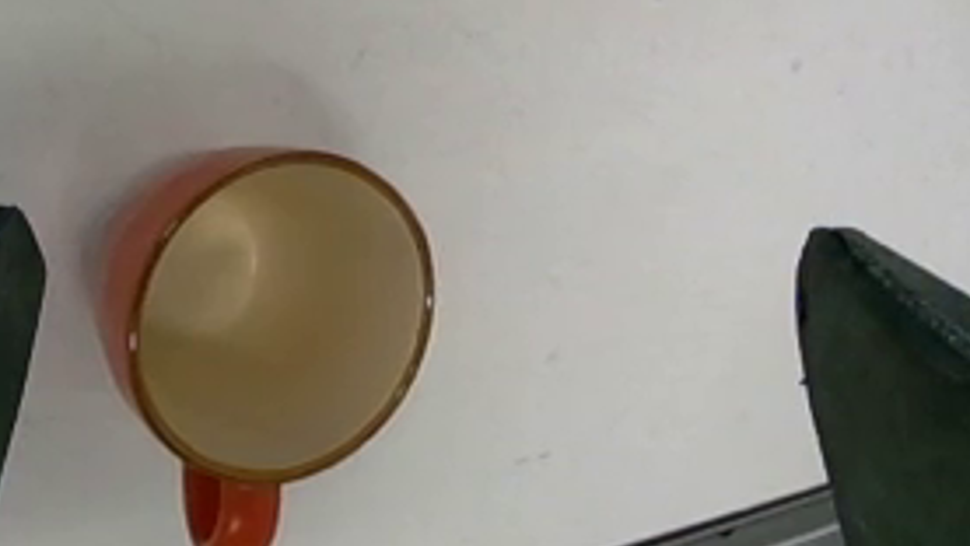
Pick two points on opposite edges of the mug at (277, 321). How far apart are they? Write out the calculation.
Physical size ≈ 6.7 cm
Endpoints: (201, 159), (343, 460)
Size in the image = √((343 - 201)² + (460 - 159)²) = 333 px
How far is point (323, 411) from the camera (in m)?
0.279
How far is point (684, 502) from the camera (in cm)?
41.0
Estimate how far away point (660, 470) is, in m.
0.402
